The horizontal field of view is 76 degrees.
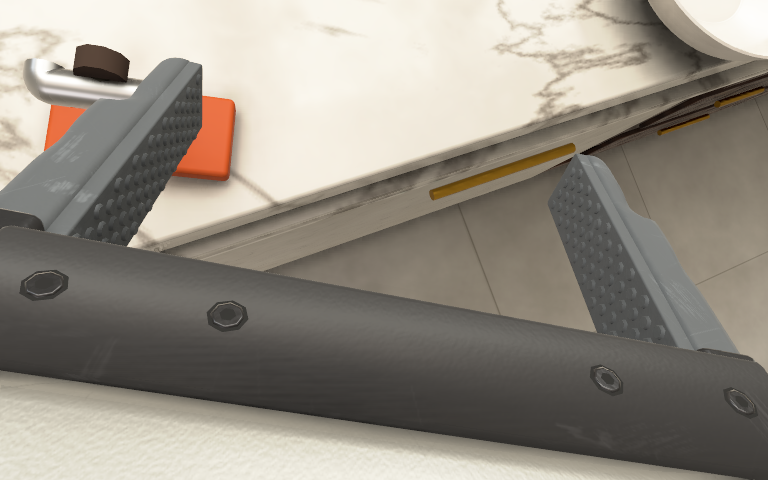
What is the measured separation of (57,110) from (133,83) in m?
0.111

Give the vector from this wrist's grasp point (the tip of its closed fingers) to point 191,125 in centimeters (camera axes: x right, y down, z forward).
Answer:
(-5.5, -0.1, -1.3)

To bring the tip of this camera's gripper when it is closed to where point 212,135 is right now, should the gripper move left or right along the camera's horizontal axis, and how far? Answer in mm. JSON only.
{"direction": "left", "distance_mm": 126}

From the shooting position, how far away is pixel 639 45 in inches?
18.79

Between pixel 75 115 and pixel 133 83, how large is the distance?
0.104 meters

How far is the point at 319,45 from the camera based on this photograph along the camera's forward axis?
40.4 centimetres

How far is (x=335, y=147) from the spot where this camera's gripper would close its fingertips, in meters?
0.253

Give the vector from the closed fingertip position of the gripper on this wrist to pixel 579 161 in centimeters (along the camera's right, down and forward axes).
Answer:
(5.6, 0.7, -0.2)

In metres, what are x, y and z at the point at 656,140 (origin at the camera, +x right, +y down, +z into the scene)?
(0.894, -0.326, 1.620)

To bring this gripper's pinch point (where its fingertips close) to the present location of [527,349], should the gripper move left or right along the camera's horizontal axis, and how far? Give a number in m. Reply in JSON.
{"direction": "right", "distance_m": 0.018}

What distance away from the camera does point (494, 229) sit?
4.746 ft

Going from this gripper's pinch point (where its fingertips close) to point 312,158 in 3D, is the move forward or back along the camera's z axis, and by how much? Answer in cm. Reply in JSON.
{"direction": "forward", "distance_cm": 24.0}

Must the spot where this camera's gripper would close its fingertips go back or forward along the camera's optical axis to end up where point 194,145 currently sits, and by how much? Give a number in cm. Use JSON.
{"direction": "forward", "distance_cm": 20.4}

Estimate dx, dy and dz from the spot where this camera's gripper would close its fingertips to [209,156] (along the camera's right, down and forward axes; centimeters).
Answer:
(-12.7, -2.9, 20.5)

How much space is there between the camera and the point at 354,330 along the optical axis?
63mm

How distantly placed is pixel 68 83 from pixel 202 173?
0.107 metres

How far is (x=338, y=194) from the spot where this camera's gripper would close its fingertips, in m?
0.285

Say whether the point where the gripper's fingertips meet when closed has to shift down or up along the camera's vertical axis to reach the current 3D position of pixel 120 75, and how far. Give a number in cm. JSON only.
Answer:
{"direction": "up", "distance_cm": 5.6}

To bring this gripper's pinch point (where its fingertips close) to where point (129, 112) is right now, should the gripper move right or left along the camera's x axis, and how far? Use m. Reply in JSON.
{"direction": "left", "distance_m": 0.058}

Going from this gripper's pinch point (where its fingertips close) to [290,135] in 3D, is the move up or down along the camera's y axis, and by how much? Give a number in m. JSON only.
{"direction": "up", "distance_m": 0.052}
